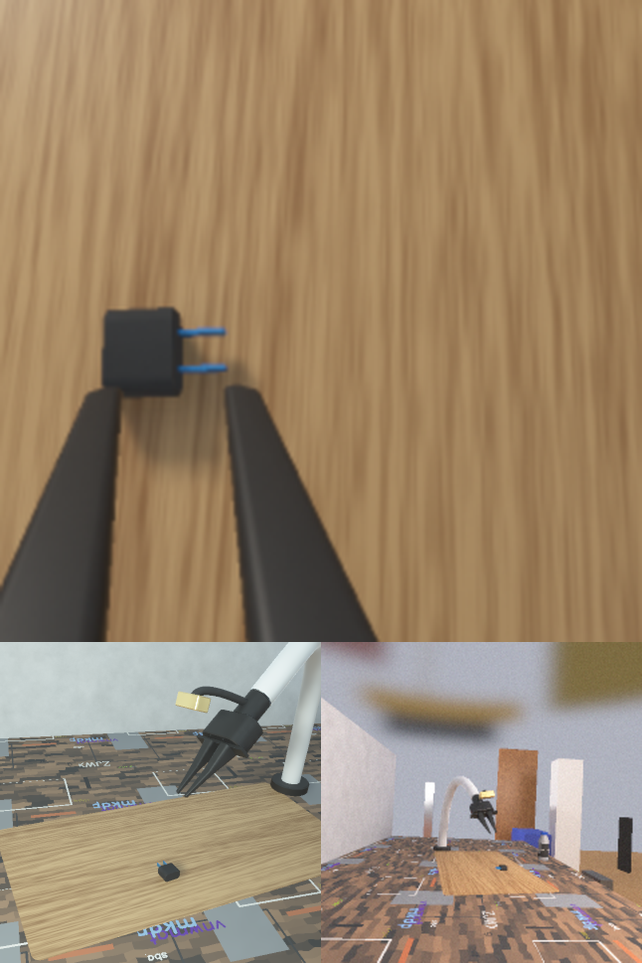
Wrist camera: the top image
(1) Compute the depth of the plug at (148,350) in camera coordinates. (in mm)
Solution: 256 millimeters
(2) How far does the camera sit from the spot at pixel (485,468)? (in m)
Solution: 0.267 meters
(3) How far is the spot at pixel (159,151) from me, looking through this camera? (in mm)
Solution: 292 millimeters
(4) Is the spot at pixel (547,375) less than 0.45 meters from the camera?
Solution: yes
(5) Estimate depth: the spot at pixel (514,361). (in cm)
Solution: 27.5 centimeters
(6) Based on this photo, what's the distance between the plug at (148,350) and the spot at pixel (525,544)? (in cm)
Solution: 13.3 centimeters
